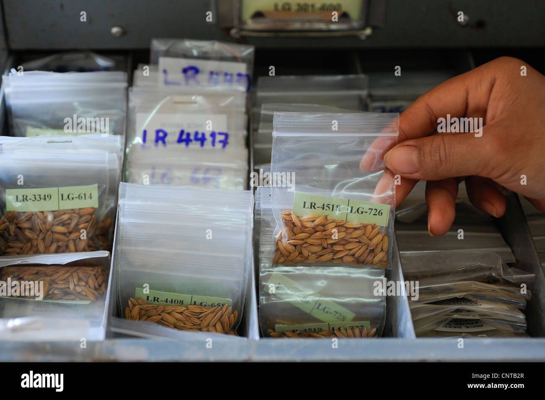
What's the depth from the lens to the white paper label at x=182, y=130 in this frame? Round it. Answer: 19 in
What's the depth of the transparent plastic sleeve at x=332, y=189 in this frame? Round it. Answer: 17 in
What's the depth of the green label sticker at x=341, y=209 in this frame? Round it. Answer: 16 in
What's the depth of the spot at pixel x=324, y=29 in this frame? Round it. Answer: 18 in
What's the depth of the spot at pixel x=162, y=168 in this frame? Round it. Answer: 19 in
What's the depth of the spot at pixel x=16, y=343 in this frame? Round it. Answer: 13 in
